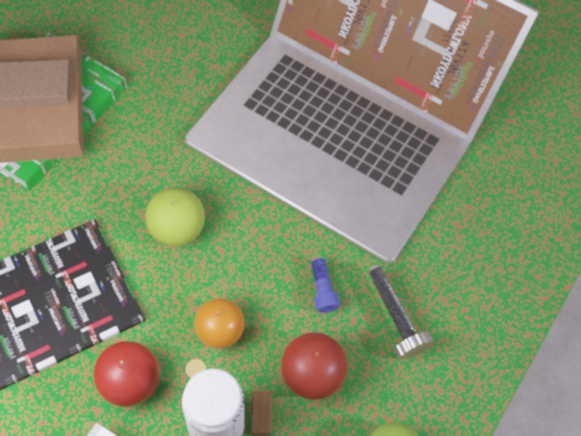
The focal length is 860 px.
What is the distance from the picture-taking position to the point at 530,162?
1.233 metres

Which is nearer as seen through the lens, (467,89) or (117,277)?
(117,277)

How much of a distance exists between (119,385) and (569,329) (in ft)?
4.533

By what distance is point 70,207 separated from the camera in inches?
45.91

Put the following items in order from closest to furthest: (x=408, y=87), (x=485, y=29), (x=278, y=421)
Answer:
(x=278, y=421)
(x=485, y=29)
(x=408, y=87)

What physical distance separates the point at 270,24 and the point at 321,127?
0.207 m

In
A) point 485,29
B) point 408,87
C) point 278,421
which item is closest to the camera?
point 278,421

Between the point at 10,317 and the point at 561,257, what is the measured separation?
2.382 ft

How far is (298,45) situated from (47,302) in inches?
20.58

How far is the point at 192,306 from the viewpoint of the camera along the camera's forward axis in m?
1.110

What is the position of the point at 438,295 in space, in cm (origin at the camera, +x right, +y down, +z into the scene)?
(19.5, 10.2, 113.2)

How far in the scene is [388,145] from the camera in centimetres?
122.0

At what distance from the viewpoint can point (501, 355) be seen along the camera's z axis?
109.9cm

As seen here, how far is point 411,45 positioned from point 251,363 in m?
0.491

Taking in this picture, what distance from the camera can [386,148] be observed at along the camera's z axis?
3.996ft

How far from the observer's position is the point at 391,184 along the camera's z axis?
1.190 meters

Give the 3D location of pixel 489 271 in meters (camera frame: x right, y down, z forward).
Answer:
(0.266, 0.071, 1.152)

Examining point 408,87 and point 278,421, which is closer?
point 278,421

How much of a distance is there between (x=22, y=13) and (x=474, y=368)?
33.22 inches

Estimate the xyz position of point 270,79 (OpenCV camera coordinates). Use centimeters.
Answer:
(-2.9, -20.3, 126.2)

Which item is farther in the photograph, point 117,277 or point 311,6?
point 311,6

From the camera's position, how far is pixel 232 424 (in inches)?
36.72

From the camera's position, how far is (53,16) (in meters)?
1.312
